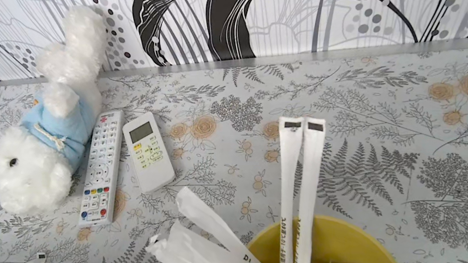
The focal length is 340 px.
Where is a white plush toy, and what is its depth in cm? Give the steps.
Pixel: (40, 148)
Edges: (14, 212), (94, 11)
Apparent span = sqrt((94 - 14)^2 + (212 - 11)^2) = 216 px
Physical span ≈ 30.2 cm
Depth = focal length * physical span / apparent span = 340 * 30.2 / 216 = 47.5 cm
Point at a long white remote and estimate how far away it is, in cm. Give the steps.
Pixel: (97, 205)
Edges: (95, 224), (107, 111)
Apparent span = sqrt((107 - 95)^2 + (224 - 111)^2) = 114 px
Physical span ≈ 17.6 cm
Depth = focal length * physical span / apparent span = 340 * 17.6 / 114 = 52.5 cm
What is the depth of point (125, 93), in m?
0.605
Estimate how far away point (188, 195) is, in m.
0.220
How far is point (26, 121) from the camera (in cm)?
49.2
